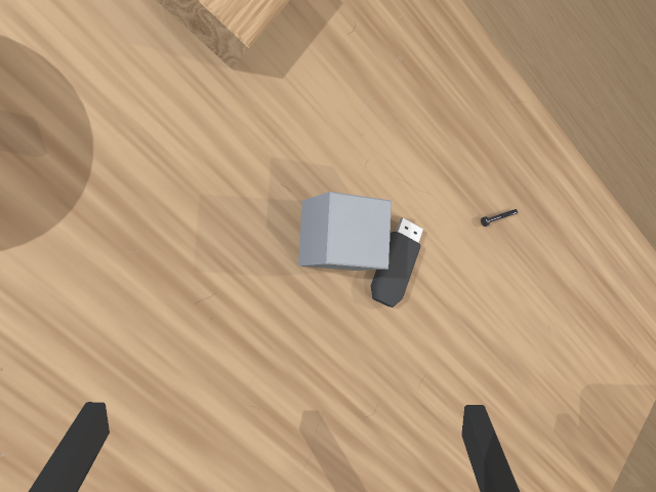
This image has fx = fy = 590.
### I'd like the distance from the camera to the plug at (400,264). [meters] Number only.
0.307

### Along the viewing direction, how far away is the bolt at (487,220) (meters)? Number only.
0.339

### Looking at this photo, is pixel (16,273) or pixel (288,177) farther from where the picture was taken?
pixel (288,177)

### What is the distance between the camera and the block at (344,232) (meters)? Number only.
0.267

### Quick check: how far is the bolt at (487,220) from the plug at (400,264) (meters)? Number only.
0.068

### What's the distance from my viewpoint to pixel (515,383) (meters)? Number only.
0.348

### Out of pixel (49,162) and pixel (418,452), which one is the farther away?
pixel (418,452)

